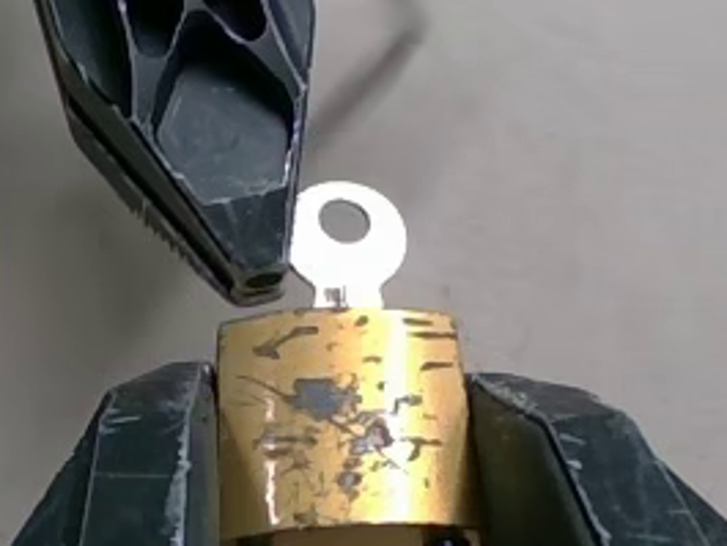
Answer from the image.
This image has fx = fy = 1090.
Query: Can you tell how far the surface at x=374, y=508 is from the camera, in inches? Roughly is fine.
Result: 4
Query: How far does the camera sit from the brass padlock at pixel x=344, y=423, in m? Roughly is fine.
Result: 0.10
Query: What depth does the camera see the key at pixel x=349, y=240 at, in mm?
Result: 121
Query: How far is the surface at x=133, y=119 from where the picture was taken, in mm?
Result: 105
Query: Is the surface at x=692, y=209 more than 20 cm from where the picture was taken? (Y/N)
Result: Y
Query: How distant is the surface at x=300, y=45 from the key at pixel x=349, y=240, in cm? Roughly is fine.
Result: 2
